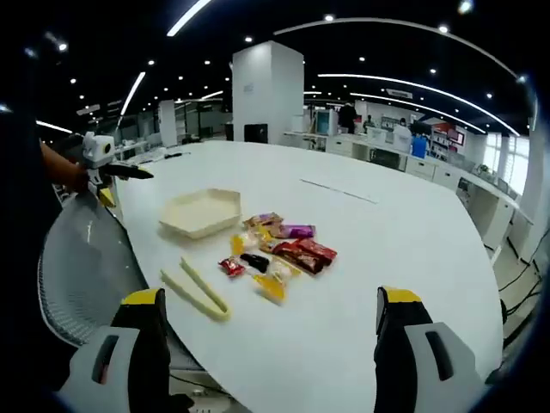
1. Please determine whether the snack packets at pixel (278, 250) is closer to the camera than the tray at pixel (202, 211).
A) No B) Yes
B)
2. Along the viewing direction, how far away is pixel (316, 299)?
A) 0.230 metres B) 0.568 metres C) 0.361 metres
A)
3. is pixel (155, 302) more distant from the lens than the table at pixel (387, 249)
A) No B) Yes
A)
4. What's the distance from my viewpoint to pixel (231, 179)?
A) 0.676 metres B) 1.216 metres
A)
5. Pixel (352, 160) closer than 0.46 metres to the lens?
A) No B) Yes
A)
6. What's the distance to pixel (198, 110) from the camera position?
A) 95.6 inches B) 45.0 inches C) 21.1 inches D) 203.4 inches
D)
